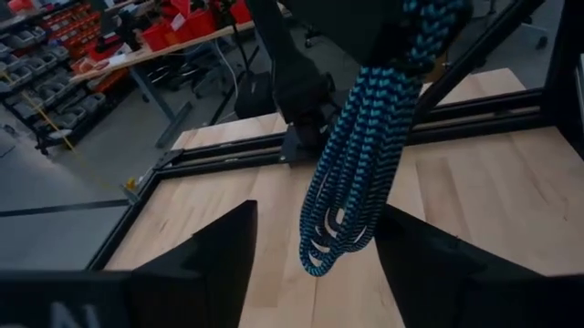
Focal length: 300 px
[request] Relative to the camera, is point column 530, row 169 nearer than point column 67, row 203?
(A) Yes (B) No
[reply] (A)
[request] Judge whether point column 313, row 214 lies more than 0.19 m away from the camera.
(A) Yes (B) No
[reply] (B)
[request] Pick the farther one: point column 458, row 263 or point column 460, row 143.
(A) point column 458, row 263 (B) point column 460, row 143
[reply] (B)
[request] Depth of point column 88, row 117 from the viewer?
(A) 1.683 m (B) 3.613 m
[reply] (B)
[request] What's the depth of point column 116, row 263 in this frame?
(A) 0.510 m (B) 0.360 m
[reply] (A)
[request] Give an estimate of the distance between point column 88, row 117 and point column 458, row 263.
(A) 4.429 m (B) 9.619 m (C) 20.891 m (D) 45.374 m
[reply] (A)
